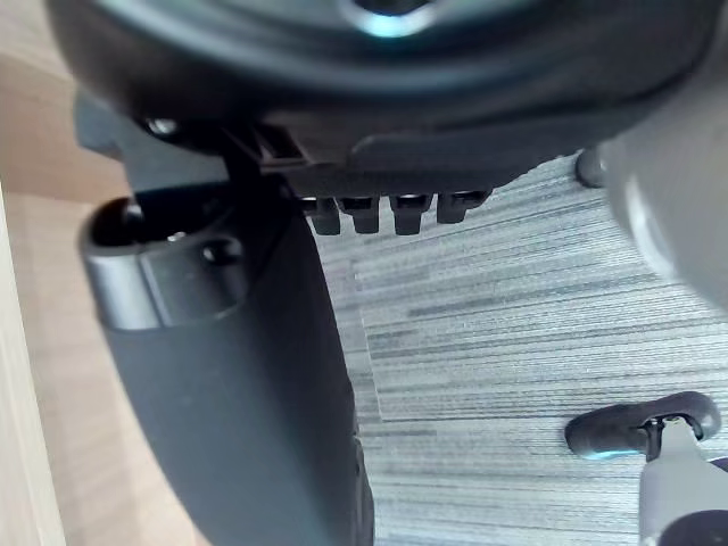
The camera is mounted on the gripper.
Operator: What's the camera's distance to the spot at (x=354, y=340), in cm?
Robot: 65.1 cm
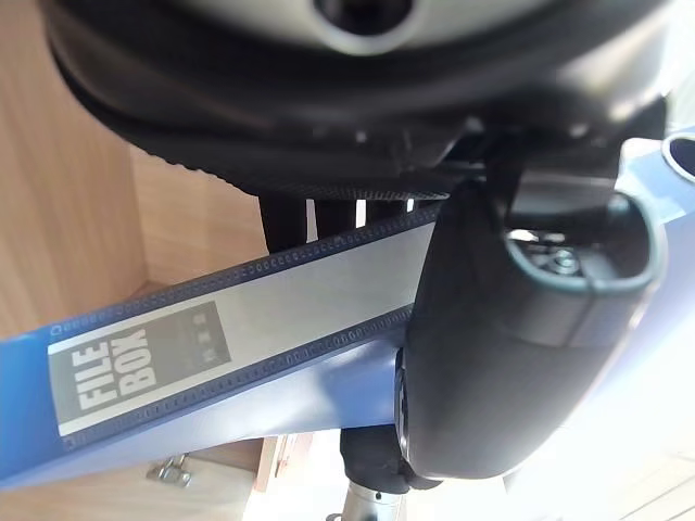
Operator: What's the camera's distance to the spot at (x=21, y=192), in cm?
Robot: 39.4 cm
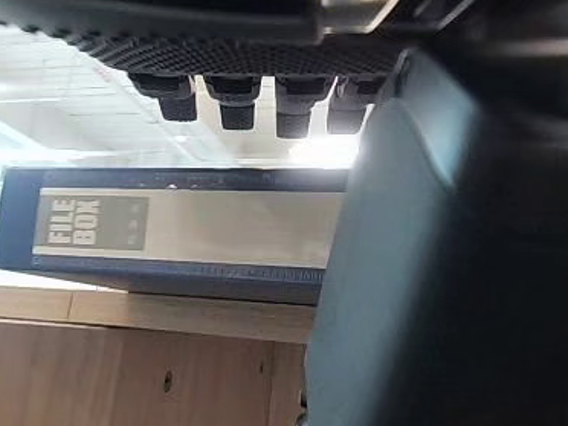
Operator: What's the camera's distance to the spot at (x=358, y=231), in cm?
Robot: 6.1 cm
